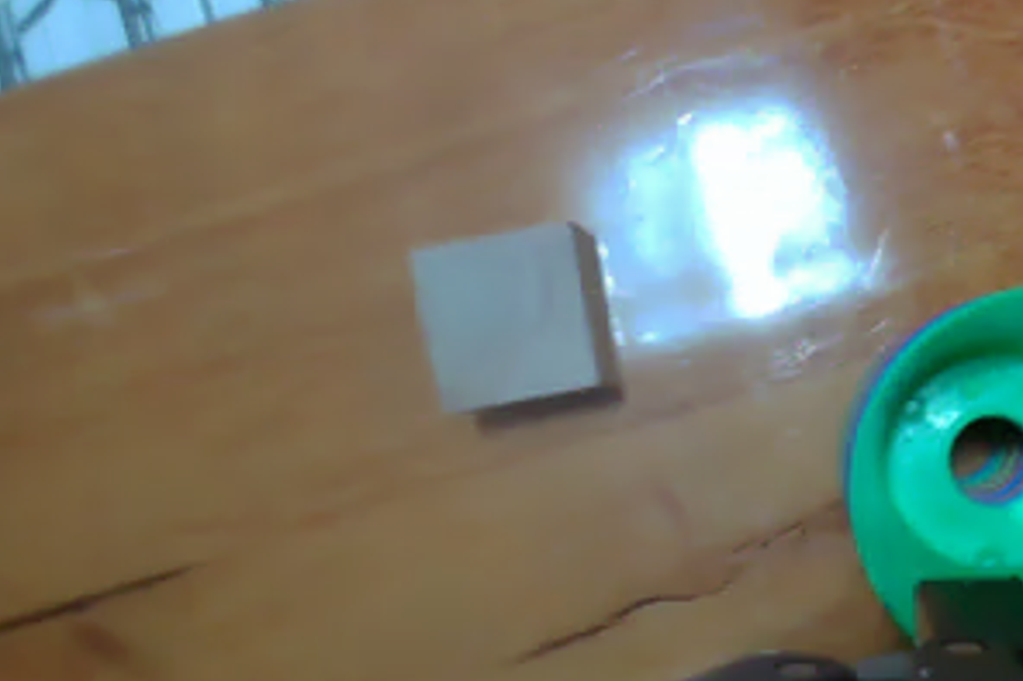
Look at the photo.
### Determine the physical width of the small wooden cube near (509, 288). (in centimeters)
5.1

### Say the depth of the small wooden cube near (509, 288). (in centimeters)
44.2

